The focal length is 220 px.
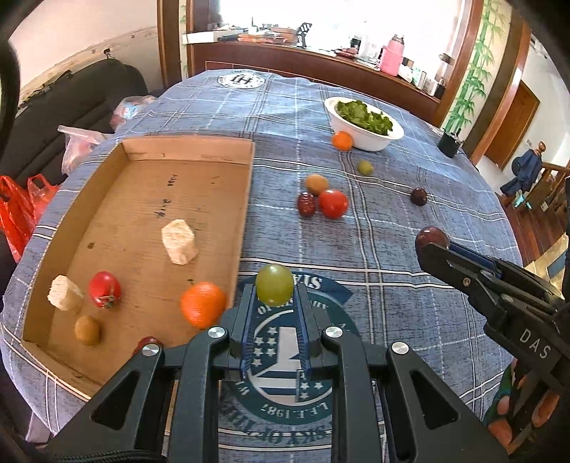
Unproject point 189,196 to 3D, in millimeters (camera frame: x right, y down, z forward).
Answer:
(-98, -42, 238)

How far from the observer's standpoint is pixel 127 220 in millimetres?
210

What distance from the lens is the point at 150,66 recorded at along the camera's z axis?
35.69 inches

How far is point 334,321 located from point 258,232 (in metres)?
0.11

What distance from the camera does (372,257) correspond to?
22.1cm

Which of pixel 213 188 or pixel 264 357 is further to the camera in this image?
pixel 213 188

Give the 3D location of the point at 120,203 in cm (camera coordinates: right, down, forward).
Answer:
(-19.1, -3.7, 22.3)

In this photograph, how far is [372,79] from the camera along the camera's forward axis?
0.60 meters

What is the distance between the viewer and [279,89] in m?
0.47

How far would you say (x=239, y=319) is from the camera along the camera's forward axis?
0.09 m

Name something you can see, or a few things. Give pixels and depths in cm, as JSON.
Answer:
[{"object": "green grape", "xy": [274, 290], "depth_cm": 11.4}]

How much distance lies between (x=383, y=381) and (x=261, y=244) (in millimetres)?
169

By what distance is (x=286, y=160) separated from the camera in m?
0.30

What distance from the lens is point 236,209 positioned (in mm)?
236

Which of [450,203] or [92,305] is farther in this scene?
[450,203]

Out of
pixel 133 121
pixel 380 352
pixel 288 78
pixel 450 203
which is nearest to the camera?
pixel 380 352

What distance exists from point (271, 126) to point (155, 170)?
20.9cm

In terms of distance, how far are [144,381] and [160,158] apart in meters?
0.30
